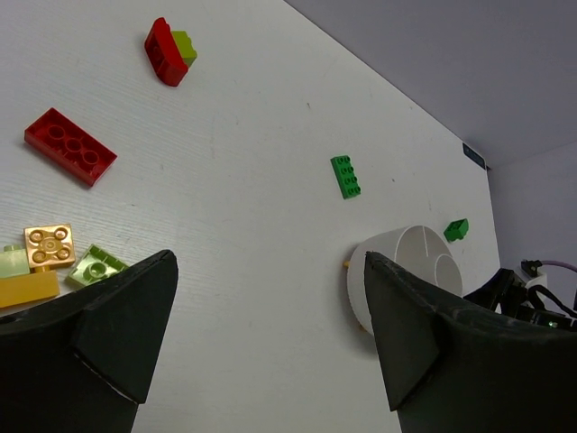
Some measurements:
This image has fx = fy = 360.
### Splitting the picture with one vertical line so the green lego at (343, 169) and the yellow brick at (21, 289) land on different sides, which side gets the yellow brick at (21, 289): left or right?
left

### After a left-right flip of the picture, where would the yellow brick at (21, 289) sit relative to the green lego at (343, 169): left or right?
right

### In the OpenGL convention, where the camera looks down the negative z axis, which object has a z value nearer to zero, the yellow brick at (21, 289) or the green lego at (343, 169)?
the yellow brick

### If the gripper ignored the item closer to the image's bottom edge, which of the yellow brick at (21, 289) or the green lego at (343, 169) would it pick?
the green lego

